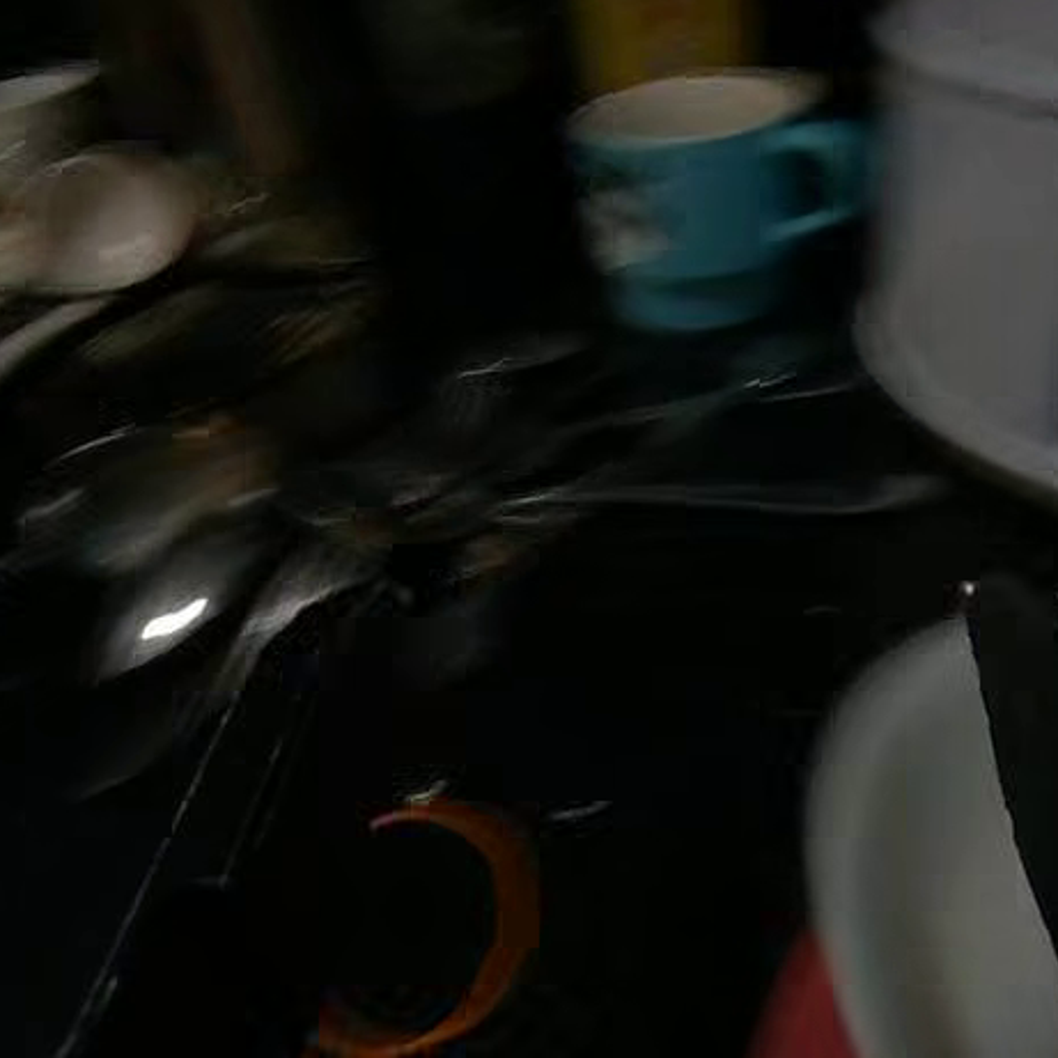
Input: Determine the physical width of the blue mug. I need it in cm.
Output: Probably around 11.0 cm.
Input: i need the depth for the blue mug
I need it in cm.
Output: Roughly 34.7 cm from the viewpoint.
